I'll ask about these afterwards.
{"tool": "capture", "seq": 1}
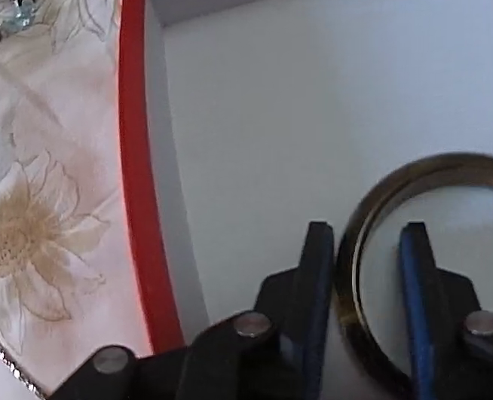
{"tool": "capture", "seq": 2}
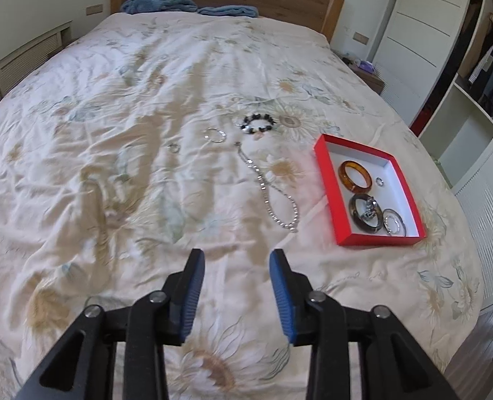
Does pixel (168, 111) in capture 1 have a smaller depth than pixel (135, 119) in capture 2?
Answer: Yep.
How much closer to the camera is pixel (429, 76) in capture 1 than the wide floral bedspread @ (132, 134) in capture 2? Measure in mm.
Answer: 185
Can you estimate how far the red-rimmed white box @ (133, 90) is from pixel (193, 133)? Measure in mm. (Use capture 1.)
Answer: 32
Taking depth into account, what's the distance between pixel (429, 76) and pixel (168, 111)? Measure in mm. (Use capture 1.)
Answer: 90
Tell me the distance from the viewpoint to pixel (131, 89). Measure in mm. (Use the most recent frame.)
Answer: 442
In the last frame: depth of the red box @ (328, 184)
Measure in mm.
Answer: 344
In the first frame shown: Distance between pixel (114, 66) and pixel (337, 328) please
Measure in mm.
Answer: 130
